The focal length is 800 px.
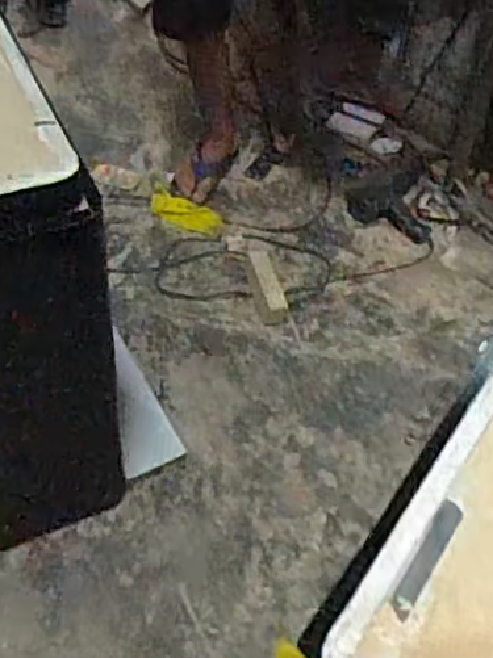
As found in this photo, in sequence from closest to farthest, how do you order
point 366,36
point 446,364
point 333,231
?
point 446,364 → point 333,231 → point 366,36

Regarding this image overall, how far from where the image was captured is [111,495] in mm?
1323

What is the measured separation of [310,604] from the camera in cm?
126.3

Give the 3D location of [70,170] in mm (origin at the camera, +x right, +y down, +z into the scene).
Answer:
(-184, -167, 826)

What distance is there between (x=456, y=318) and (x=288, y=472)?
19.93 inches

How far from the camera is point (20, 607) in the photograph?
48.14 inches

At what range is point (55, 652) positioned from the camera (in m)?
1.19

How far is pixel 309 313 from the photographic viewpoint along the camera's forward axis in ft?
5.24

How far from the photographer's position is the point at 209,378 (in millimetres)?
1495

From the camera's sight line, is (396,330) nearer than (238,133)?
Yes

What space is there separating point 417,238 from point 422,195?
131 mm

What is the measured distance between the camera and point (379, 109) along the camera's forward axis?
198.4 centimetres

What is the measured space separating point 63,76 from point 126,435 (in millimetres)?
1098

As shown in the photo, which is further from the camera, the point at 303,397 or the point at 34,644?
the point at 303,397

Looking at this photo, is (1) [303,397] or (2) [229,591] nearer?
(2) [229,591]

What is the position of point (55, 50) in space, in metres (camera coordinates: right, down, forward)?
(-0.509, -0.745, 2.087)

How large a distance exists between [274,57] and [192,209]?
0.56 m

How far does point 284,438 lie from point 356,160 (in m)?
0.78

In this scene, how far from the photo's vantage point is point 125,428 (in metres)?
1.40

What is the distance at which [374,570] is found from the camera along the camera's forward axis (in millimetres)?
591

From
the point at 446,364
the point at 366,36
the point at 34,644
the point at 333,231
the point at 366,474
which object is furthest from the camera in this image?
the point at 366,36

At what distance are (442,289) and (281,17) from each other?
815 mm

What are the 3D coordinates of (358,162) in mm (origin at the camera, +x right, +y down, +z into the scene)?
(267, -400, 1893)
